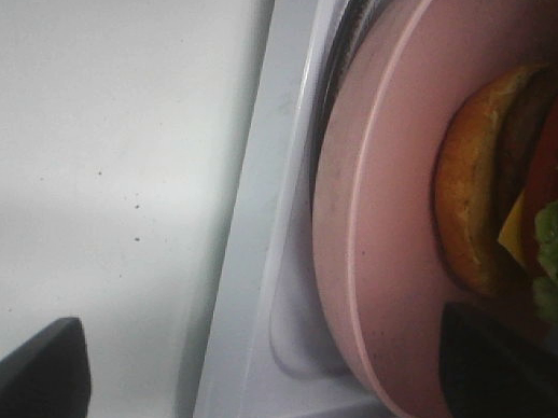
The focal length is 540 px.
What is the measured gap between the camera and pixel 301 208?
217mm

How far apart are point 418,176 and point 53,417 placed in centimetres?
18.3

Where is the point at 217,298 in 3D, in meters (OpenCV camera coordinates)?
(-0.026, 0.038, 0.228)

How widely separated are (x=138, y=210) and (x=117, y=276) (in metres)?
0.027

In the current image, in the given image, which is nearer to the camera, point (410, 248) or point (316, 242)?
point (316, 242)

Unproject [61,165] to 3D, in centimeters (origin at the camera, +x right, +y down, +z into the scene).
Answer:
(-7.8, -1.6, 19.1)

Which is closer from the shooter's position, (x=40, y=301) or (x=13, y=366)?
(x=13, y=366)

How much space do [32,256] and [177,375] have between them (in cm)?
8.8

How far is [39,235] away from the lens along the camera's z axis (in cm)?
19.0

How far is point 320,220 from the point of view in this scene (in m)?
0.187

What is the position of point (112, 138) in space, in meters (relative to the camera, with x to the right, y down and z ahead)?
(-0.063, -0.027, 0.202)

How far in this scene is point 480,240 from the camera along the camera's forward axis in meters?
0.231

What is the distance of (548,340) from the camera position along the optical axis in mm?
285

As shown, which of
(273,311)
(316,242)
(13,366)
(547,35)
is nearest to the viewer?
(13,366)

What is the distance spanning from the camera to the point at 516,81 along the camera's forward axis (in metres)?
0.237

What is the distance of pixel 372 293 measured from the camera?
236 millimetres

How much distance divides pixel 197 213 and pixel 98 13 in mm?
89

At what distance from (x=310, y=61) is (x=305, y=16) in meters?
0.018

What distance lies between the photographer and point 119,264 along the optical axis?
0.698 ft

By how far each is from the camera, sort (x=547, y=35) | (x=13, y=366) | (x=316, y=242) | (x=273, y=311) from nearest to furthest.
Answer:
(x=13, y=366) → (x=316, y=242) → (x=273, y=311) → (x=547, y=35)

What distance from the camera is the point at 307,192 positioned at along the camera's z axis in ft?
0.711

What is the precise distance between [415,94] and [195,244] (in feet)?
0.374
